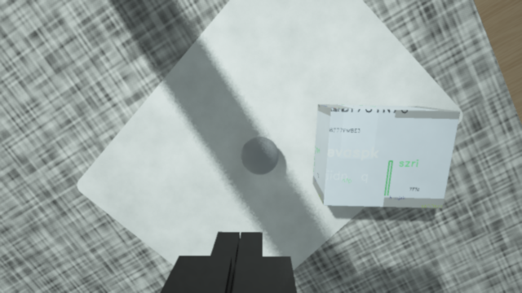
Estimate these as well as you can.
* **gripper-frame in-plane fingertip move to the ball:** 0.9 cm right and 1.6 cm up
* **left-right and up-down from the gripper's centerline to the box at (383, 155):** 12.7 cm right and 2.2 cm up
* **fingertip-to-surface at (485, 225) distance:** 36.3 cm
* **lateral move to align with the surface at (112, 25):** 15.4 cm left
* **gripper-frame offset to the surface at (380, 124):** 12.1 cm right, 5.1 cm up and 12.2 cm forward
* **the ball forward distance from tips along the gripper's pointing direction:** 14.6 cm
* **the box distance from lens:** 25.3 cm
